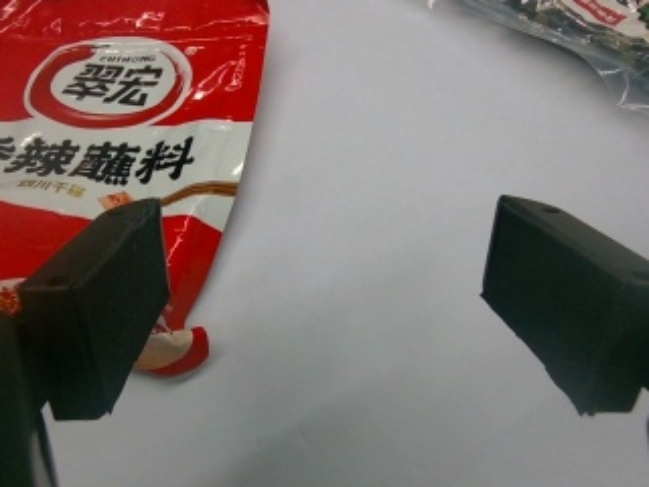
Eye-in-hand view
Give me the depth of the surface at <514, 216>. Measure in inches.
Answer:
3.8 in
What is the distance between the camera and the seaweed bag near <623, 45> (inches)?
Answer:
9.1 in
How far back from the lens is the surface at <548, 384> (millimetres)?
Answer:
152 mm
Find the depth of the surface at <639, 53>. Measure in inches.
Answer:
8.9 in
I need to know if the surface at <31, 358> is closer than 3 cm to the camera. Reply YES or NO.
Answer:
NO
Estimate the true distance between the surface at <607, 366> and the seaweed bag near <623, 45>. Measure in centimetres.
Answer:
22.1 cm
